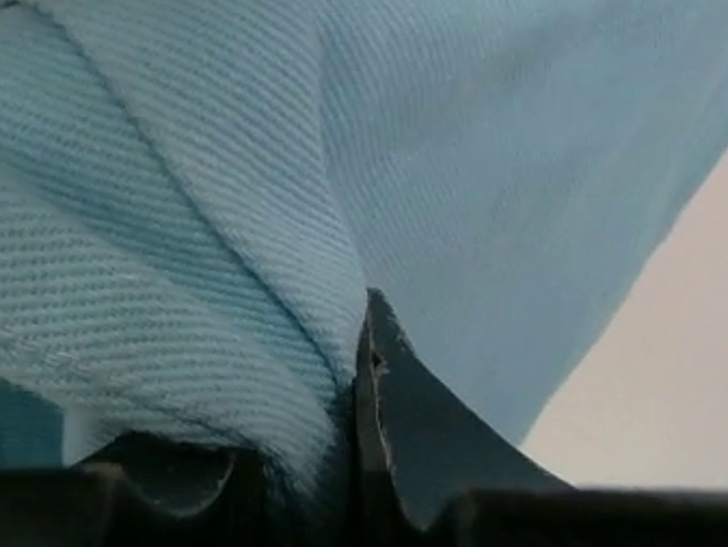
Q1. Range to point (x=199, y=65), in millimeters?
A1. The camera is 92 mm from point (x=199, y=65).

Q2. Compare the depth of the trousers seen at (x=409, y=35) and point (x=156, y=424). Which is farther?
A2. The trousers seen at (x=409, y=35) lies farther out.

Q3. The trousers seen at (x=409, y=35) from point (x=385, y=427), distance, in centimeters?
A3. ~5.5 cm

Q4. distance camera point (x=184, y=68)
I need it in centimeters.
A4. Somewhere near 9.2 cm.

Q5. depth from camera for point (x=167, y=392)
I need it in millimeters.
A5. Maybe 84 mm.

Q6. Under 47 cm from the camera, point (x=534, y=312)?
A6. Yes.

